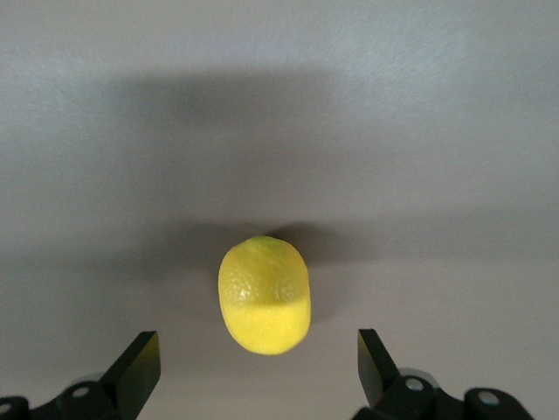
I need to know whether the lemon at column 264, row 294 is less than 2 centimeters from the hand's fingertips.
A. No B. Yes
A
